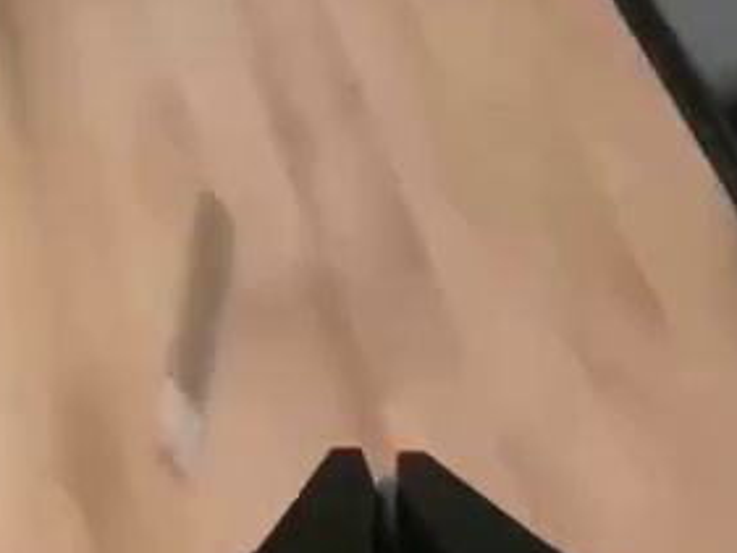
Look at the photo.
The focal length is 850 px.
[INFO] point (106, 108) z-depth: 45 centimeters.
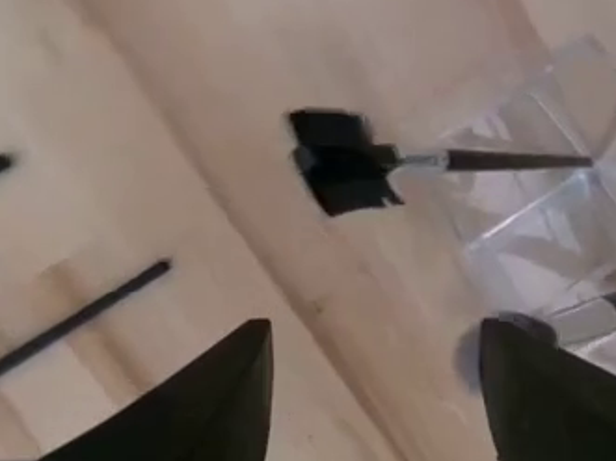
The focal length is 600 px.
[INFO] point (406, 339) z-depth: 25 centimeters.
